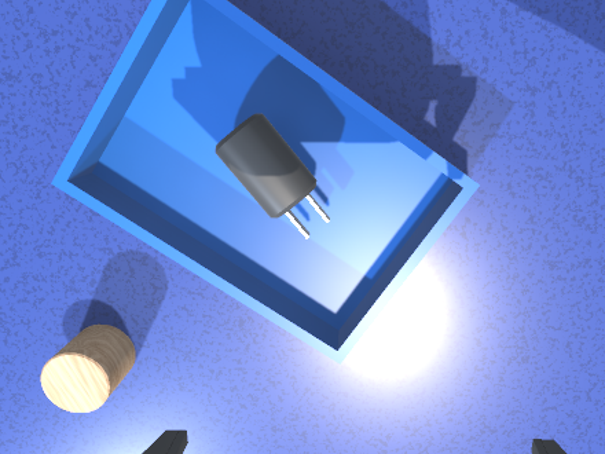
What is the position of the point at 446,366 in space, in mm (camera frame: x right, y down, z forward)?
(81, 78, 277)

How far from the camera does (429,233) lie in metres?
0.23

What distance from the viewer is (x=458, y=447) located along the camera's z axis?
0.951ft

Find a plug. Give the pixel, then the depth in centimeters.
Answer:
(268,168), 23.0 centimeters

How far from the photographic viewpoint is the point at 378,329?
27.5 centimetres

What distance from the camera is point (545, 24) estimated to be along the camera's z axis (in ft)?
0.74

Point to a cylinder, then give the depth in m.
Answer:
(88,369), 0.261 m

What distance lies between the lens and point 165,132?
256 mm

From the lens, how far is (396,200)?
0.829 feet

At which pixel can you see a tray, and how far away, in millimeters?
[209,213], 265 millimeters

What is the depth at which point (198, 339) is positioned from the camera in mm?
287

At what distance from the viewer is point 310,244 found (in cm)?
26.3

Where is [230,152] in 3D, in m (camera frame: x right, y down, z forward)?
(-0.031, -0.033, 0.230)
